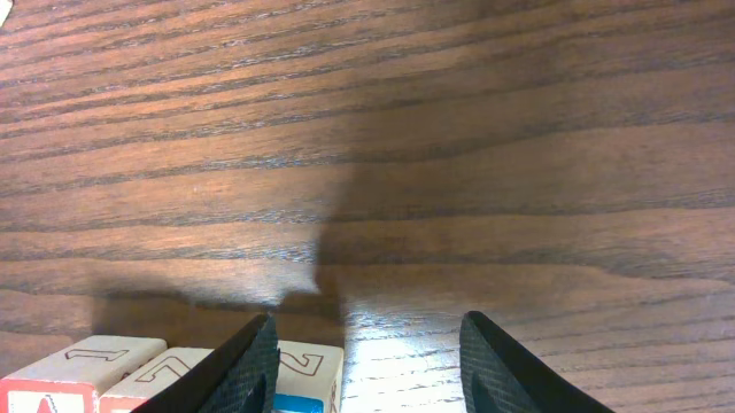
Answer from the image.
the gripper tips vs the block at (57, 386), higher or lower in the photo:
higher
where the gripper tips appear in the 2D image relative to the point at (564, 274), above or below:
below
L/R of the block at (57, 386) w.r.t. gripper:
left
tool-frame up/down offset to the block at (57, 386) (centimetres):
down: 1.4
